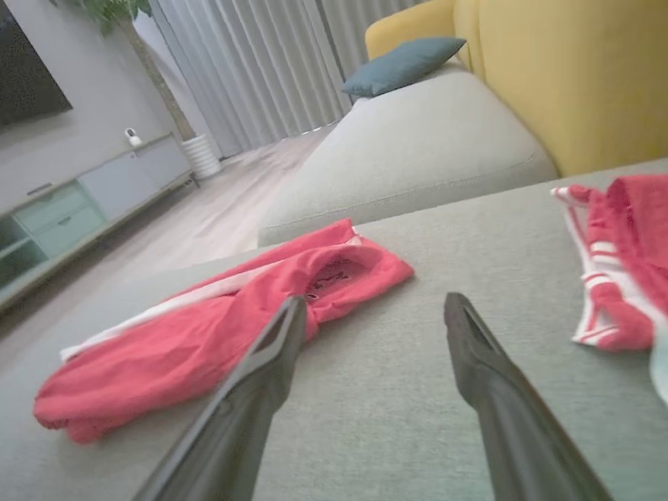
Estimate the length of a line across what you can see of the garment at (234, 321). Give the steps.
Real size ≈ 27.9 cm
Opposite edges: (37, 421), (381, 247)
Size in pixels = √((381 − 37)² + (421 − 247)²) = 386 px
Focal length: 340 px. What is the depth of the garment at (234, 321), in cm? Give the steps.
Depth = focal length × real size ÷ size in pixels = 340 × 27.9 ÷ 386 = 24.6 cm
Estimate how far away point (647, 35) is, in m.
0.358
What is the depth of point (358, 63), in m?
3.254
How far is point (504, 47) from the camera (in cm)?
83.3
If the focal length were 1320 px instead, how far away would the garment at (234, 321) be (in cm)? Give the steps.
Depth = focal length × real size ÷ size in pixels = 1320 × 27.9 ÷ 386 = 95.4 cm
